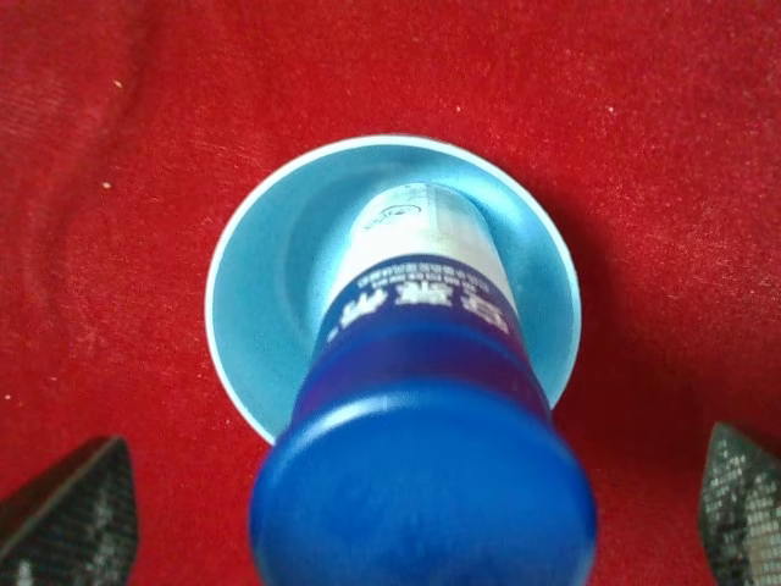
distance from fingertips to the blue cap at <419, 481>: 21 mm
